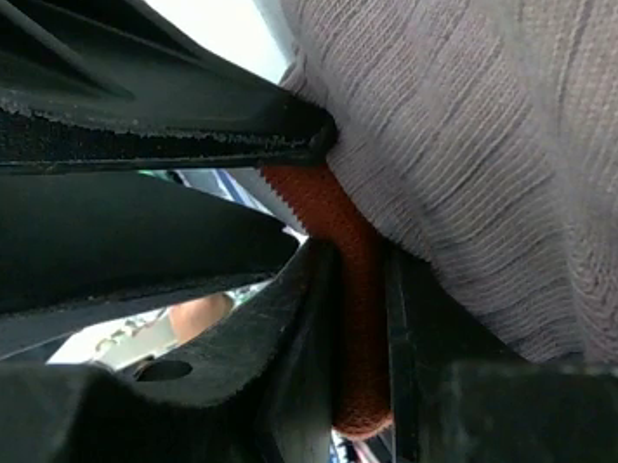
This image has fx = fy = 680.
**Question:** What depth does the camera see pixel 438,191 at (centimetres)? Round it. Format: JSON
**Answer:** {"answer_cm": 10}

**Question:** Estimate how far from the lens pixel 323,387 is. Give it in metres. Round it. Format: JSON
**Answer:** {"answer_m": 0.11}

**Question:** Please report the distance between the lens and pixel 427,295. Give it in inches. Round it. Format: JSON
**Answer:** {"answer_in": 4}

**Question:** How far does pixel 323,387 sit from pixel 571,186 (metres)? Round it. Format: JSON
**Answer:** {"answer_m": 0.05}

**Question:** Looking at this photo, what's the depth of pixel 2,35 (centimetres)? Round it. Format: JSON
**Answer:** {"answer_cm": 11}

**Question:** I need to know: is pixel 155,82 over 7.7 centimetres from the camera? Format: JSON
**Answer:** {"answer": true}

